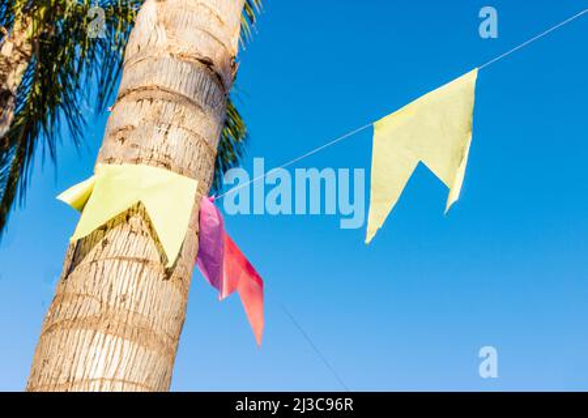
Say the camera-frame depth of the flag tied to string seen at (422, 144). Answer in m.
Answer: Roughly 1.345 metres.
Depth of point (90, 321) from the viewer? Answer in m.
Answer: Roughly 0.927 metres.
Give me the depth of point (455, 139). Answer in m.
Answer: Roughly 1.336 metres.
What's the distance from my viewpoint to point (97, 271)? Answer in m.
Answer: Roughly 0.956 metres.
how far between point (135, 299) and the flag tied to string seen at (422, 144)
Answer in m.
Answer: Roughly 0.578 metres.
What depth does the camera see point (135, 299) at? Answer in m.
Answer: Roughly 0.943 metres.
